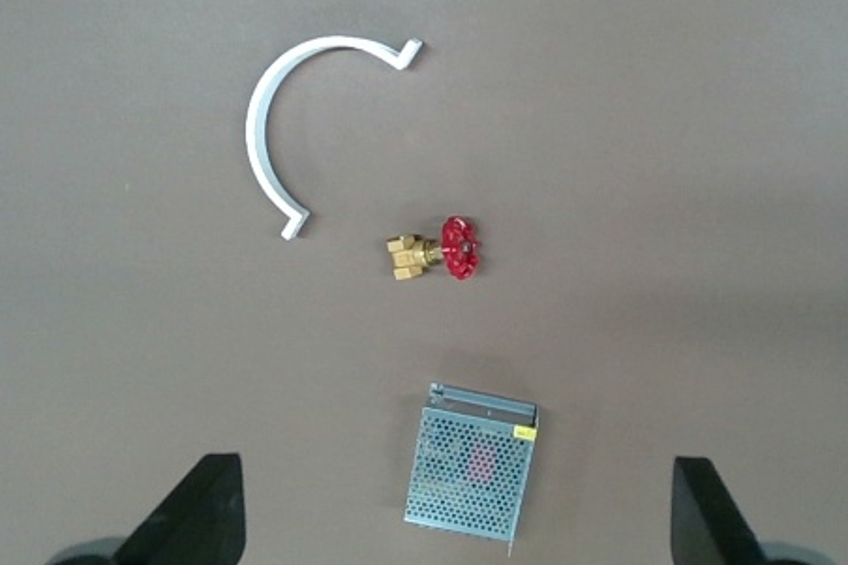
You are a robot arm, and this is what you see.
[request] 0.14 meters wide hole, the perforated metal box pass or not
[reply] Yes
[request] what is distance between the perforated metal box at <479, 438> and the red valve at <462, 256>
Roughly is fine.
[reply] About 0.16 meters
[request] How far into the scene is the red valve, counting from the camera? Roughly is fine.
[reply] About 0.59 meters
